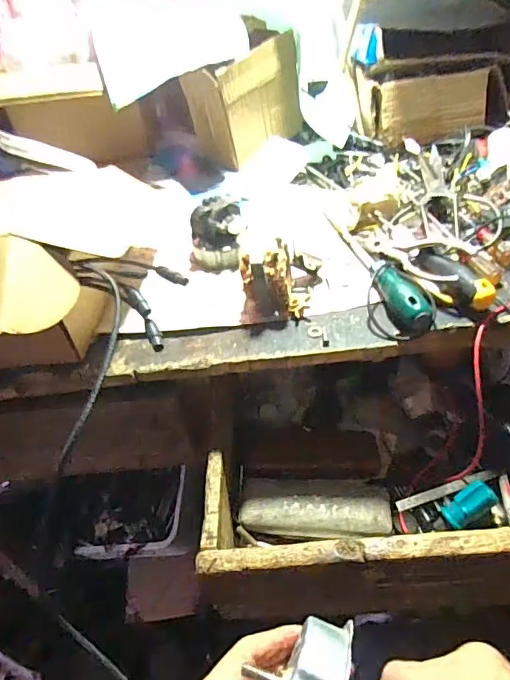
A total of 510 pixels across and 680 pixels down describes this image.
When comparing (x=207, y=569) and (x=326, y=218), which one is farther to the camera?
(x=326, y=218)

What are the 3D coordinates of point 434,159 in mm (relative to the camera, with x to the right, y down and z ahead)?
(229, -231, 613)

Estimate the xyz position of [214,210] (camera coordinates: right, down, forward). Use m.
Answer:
(-0.045, -0.145, 0.535)

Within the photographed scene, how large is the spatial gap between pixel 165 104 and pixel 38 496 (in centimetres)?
73.5

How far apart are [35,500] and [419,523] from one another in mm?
669

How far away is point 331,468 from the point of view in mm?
541

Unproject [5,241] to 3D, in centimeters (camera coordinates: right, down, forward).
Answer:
(-19.2, -7.6, 36.9)

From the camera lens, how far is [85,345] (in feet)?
1.515

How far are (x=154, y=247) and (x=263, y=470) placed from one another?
30.6 centimetres

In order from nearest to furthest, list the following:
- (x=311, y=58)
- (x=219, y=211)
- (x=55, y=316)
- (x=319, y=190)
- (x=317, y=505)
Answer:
(x=55, y=316) → (x=317, y=505) → (x=219, y=211) → (x=319, y=190) → (x=311, y=58)

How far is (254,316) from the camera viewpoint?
48.6cm

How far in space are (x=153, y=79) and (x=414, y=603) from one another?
1.021 meters

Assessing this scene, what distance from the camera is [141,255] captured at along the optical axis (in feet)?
1.961

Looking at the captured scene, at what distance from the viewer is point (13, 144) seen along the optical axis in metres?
0.691

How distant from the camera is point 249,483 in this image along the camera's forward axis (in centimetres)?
52.4

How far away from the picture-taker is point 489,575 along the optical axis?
0.887 metres

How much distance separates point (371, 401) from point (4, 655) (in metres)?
0.846

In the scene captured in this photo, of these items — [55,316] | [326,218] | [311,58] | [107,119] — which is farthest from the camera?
[311,58]

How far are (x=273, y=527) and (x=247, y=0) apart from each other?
85.0cm

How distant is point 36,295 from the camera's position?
38.1cm

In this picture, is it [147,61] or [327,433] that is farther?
[147,61]

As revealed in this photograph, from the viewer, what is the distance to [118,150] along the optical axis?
2.538ft
